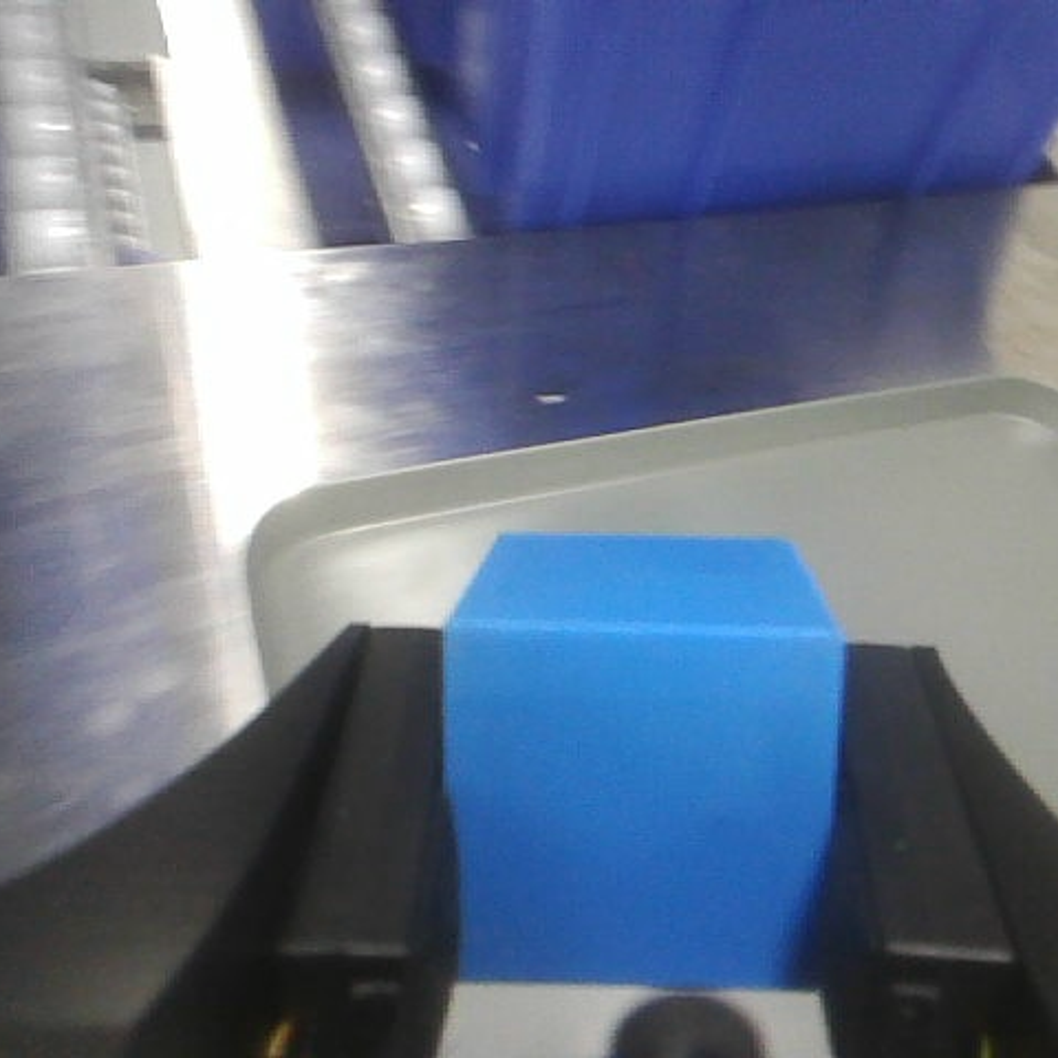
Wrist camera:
(1) Set the gripper width for the blue block at (640, 761): how wide is it?
Solution: 1.3 inches
